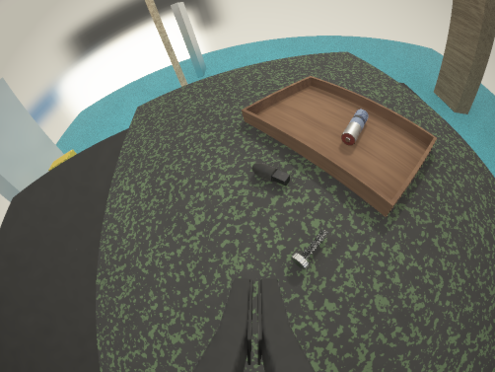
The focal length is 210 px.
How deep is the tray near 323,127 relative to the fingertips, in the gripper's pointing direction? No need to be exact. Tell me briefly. About 138 millimeters along the axis.
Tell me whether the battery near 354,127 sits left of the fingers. no
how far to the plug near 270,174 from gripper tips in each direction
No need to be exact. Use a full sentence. You'd move 11 millimeters to the right, 41 millimeters up and 93 millimeters forward.
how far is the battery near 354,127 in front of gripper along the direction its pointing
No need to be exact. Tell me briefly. I'd say 111 millimeters.
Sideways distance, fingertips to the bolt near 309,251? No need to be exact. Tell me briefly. Best guess: 34 millimeters to the right.
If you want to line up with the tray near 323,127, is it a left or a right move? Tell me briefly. Right for the tray near 323,127.
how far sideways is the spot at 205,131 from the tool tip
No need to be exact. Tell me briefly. Approximately 59 millimeters to the left.
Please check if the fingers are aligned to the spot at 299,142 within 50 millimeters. no
